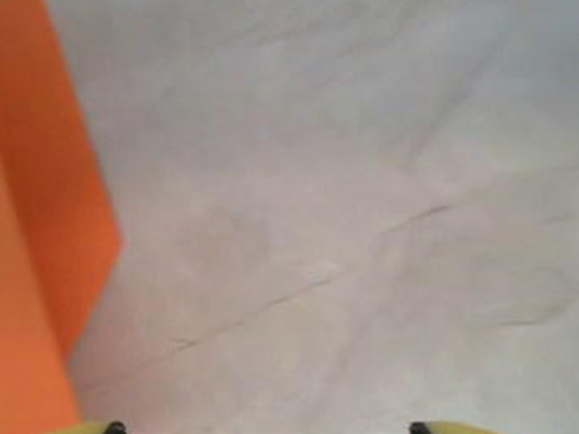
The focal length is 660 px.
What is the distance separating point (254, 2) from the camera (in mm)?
224

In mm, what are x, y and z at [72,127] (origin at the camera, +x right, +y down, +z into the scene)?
(-73, -30, 216)

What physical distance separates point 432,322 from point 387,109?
2.95 inches

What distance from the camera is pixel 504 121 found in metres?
0.23

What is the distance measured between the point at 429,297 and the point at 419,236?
2.1 cm

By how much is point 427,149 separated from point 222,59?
0.08 meters

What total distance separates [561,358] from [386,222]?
77 mm

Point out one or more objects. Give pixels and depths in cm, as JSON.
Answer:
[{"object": "tabletop", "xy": [488, 139], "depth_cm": 23.1}]

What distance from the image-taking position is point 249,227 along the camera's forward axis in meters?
0.22

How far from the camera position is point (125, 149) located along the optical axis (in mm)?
218

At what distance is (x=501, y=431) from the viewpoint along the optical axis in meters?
0.23

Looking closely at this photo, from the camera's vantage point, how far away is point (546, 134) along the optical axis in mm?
233

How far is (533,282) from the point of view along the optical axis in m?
0.23

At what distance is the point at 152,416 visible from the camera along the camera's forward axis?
0.710ft

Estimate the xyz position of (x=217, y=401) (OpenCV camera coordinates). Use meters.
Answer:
(-0.024, 0.062, 0.219)
